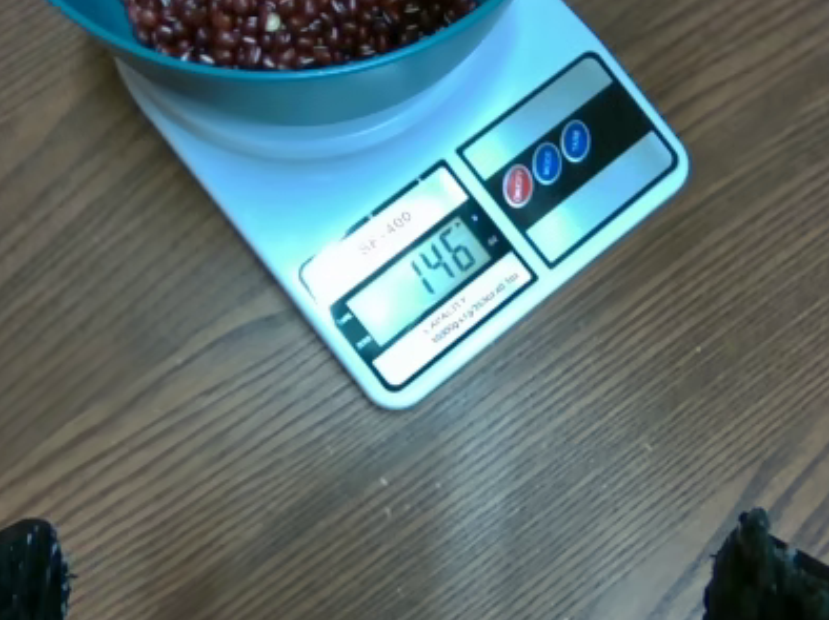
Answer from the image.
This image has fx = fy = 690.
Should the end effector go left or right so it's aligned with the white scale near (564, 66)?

Right.

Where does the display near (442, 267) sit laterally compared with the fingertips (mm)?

15 millimetres to the right.

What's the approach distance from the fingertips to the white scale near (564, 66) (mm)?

203 millimetres.

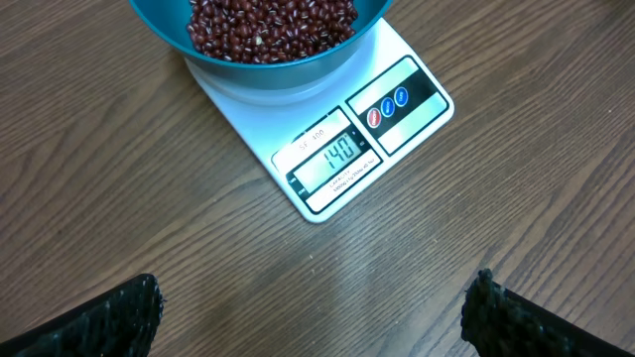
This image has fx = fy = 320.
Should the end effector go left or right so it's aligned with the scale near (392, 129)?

Right.

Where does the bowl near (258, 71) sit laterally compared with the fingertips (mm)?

32 millimetres to the left.

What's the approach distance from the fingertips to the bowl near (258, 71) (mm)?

111 millimetres.

